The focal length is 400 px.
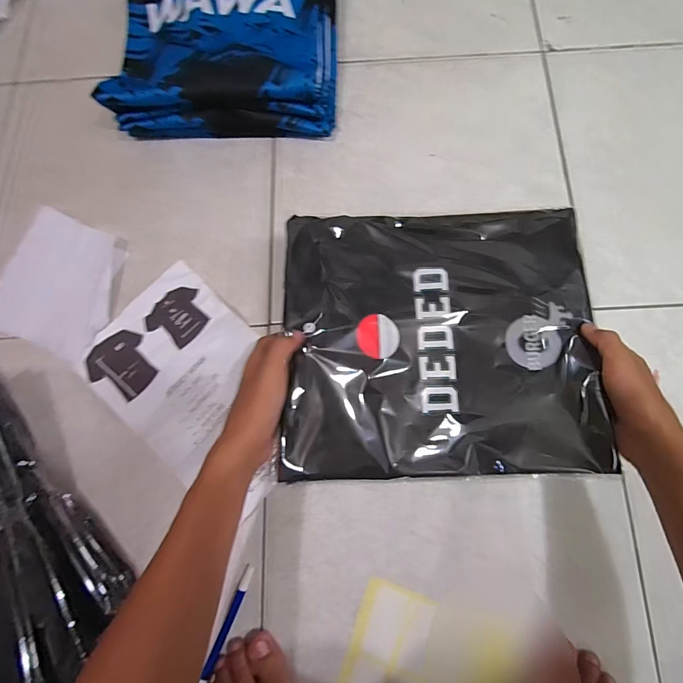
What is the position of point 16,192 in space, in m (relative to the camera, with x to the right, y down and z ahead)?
(-0.461, -0.217, 0.599)

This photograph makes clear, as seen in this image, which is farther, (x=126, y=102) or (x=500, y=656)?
(x=126, y=102)

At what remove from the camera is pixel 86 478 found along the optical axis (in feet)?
1.61

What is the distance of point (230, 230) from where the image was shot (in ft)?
1.77

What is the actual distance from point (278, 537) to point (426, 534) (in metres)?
0.16

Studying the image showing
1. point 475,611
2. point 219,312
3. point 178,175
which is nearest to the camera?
point 475,611

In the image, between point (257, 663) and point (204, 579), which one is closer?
point (204, 579)

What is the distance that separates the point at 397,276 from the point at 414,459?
189 millimetres

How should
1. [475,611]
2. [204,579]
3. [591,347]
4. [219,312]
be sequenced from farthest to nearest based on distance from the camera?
1. [219,312]
2. [475,611]
3. [591,347]
4. [204,579]

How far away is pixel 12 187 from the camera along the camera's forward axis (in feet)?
1.95

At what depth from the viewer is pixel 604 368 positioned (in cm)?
34.8

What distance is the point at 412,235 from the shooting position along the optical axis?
438mm

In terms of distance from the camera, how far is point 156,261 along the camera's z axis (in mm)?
542

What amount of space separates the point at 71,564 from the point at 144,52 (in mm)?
658

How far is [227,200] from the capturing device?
21.69 inches

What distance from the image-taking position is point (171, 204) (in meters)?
0.56

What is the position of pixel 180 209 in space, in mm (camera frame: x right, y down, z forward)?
(-219, -186, 558)

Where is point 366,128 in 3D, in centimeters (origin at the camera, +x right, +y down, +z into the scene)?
(3.7, -30.3, 54.1)

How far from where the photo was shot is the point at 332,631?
17.13 inches

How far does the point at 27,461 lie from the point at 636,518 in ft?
2.18

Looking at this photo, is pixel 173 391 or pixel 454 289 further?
pixel 173 391

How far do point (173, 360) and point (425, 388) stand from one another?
304 mm

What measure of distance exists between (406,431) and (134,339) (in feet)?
1.15
